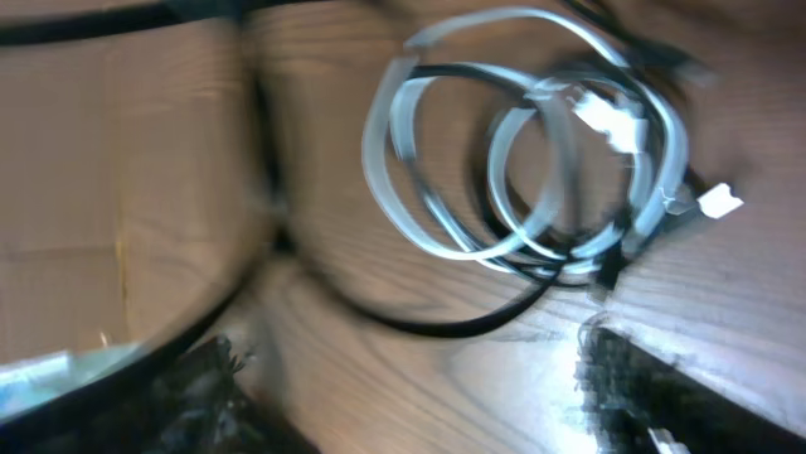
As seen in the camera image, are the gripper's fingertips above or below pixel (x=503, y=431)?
above
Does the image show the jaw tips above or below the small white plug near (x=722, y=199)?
below
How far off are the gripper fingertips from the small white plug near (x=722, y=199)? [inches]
6.9 inches
